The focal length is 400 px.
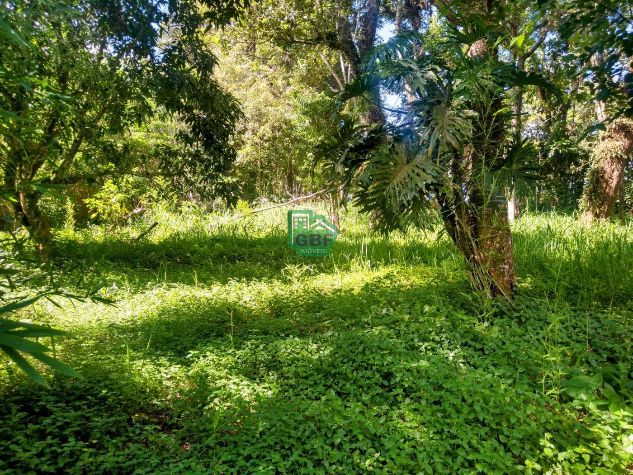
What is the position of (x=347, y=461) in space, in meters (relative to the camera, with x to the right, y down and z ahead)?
(0.14, 1.02, 1.81)

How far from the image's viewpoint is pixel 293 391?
7.70ft

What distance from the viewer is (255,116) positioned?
39.3 feet

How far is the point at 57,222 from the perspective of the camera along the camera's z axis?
6.93 m

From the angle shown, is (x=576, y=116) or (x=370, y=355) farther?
(x=576, y=116)

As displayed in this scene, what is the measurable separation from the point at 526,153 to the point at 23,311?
424cm

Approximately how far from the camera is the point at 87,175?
4484 millimetres

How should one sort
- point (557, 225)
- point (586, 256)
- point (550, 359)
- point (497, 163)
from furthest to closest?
point (557, 225) → point (586, 256) → point (497, 163) → point (550, 359)

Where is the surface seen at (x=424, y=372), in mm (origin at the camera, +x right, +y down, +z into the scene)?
(650, 813, 2398)

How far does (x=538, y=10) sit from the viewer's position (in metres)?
2.68

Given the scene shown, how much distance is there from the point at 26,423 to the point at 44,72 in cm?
259

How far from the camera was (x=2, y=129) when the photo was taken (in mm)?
1441

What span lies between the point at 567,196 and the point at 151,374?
11.1 m

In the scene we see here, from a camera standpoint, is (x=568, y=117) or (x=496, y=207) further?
(x=568, y=117)

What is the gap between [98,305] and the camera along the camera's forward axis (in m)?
3.67

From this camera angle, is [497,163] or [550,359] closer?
[550,359]

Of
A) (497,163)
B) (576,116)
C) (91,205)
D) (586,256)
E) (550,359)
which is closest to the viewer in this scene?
(550,359)

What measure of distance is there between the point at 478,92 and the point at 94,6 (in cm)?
343

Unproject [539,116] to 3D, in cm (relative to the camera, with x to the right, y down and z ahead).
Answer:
(518, -280, 923)

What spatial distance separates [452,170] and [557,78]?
95 centimetres

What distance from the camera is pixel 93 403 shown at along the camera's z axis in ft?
7.16

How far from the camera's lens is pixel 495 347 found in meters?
2.63

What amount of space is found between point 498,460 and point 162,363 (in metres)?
2.01
